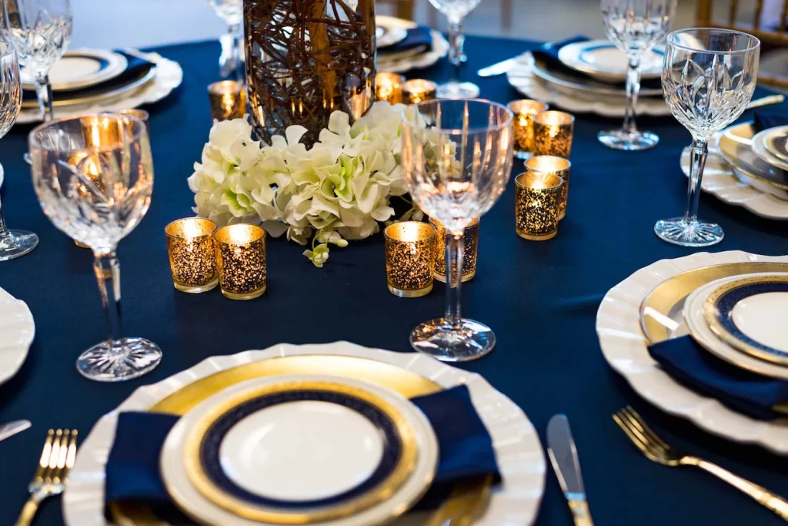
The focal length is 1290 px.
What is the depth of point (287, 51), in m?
1.28
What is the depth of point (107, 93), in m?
1.57
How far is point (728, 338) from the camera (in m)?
1.02
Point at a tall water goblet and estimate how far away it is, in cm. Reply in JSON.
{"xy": [456, 201], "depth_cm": 104.9}
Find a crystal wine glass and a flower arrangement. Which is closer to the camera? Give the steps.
Crystal wine glass: pixel (99, 216), depth ≈ 103.1 cm
Flower arrangement: pixel (305, 178), depth ≈ 123.7 cm
Depths: 103.1 < 123.7
Answer: crystal wine glass
